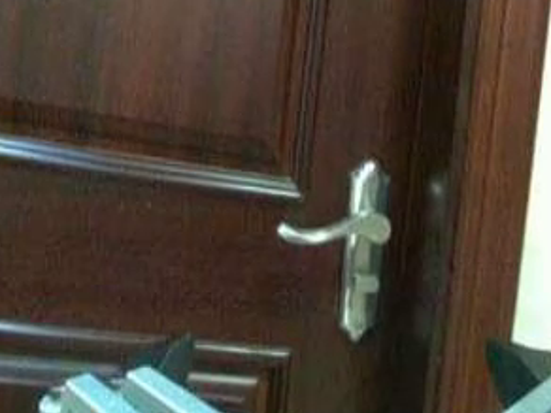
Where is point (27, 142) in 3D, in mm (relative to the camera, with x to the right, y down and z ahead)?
(-241, -49, 612)

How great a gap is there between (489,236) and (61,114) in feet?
1.39

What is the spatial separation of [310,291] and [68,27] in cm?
31.9

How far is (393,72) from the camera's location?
656 millimetres

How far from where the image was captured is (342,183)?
660 millimetres

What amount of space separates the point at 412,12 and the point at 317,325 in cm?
27.5

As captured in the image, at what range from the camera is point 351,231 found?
62.3 centimetres

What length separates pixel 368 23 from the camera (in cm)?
64.7

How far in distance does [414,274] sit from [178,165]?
0.26 m

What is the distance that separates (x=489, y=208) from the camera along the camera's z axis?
0.56 metres

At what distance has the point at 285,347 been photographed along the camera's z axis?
669 millimetres

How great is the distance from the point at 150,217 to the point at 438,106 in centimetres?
30.6

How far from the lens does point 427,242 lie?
24.35 inches

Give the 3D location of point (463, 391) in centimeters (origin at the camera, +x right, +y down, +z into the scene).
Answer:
(17.7, 12.9, 57.5)

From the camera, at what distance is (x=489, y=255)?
0.57 m

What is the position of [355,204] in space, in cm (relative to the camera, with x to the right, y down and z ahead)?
(8.8, -0.3, 65.7)

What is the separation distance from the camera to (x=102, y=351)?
2.108ft

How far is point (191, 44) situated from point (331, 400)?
32.4 centimetres
